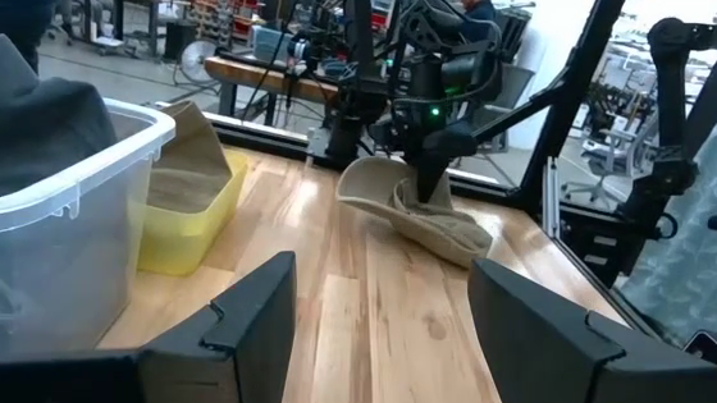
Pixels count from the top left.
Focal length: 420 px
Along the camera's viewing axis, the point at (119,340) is 12 inches out.
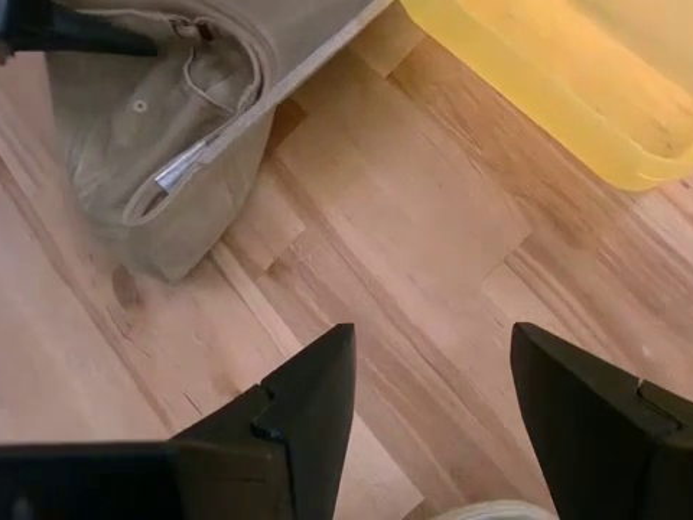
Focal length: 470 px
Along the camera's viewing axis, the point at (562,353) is 3 inches out.
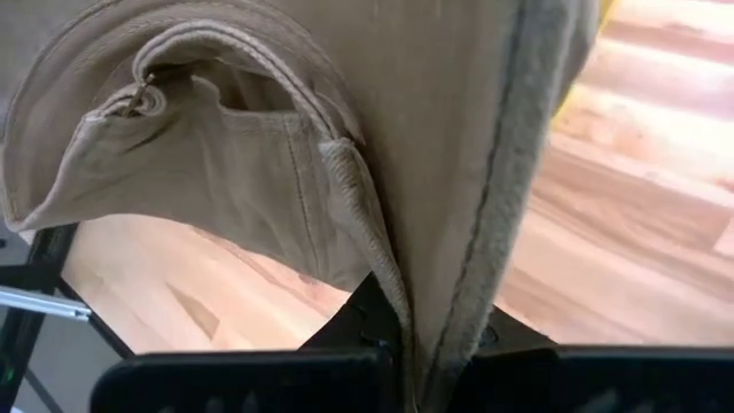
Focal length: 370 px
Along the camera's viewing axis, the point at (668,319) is 11 inches out.
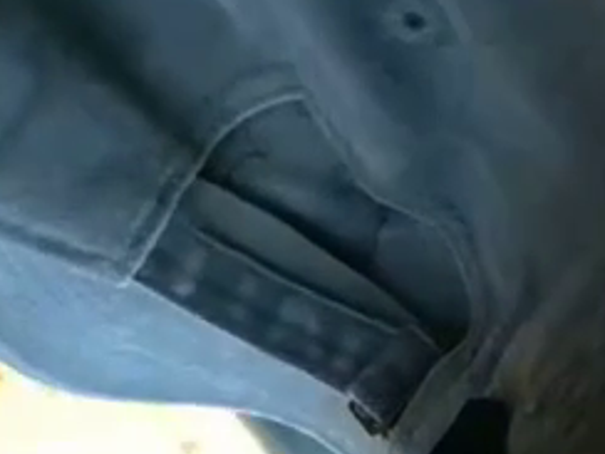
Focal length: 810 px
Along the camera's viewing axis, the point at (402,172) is 6 inches out.
